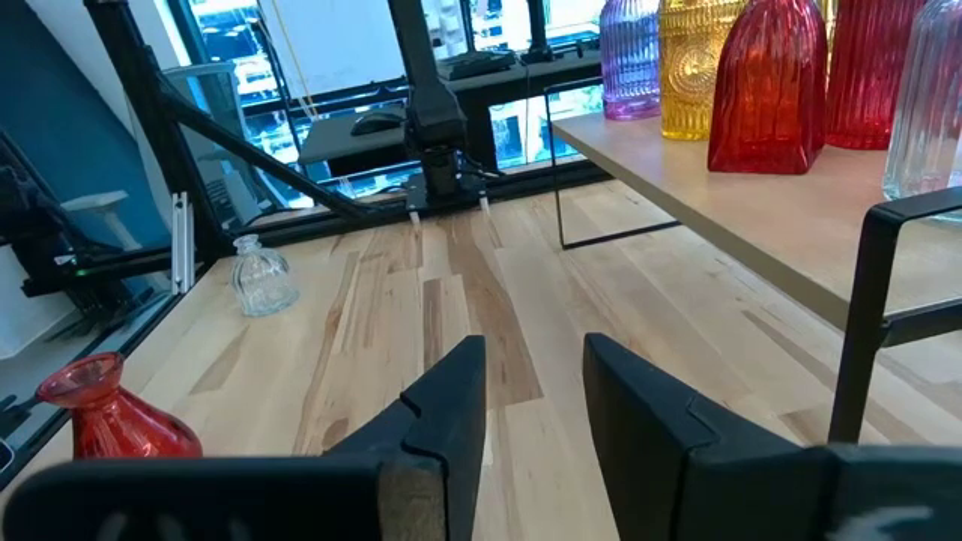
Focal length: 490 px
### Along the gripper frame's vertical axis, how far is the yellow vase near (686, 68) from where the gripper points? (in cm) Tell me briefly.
Target offset 7.0 centimeters up.

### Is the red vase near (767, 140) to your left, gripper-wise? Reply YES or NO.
NO.

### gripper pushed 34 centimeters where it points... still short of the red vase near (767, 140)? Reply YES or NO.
NO.

